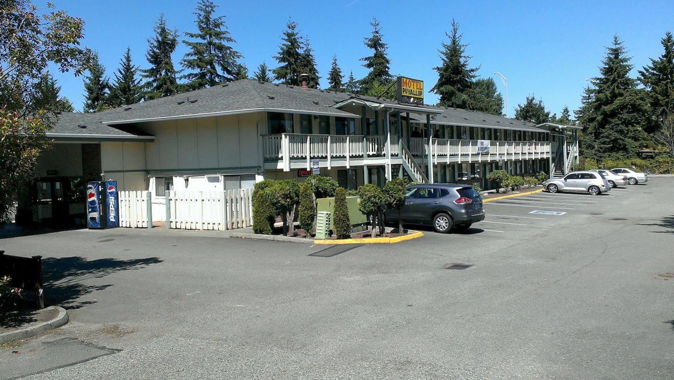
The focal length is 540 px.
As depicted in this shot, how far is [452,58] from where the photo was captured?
229ft

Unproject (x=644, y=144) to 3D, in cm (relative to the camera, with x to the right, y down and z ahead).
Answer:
(3962, -593, 6965)

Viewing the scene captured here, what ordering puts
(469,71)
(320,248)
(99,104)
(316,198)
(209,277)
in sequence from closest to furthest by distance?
(209,277) < (320,248) < (316,198) < (99,104) < (469,71)

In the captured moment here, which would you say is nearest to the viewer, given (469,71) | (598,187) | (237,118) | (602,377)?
(602,377)

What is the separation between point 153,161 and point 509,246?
1664 cm

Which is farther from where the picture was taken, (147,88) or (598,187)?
(147,88)

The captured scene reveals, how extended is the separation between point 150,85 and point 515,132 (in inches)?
1435

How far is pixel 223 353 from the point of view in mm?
6363

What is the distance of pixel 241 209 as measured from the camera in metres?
19.2

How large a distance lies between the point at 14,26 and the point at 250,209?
10.6m

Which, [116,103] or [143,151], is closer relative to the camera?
[143,151]

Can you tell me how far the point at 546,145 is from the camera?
5425 cm

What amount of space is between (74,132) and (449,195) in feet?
46.6

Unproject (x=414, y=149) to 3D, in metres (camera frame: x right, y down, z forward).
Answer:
(4.54, -2.39, 31.73)

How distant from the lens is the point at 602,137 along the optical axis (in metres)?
70.3

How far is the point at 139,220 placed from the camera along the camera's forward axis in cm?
2016

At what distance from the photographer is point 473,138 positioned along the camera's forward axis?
4361cm

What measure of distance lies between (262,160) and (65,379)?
16096 mm

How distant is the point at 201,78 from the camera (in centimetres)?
5123

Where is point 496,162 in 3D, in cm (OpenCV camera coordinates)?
(1405, -242, 4749)

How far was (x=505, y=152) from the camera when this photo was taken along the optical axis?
44.6 metres

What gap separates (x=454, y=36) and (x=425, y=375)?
6978 cm
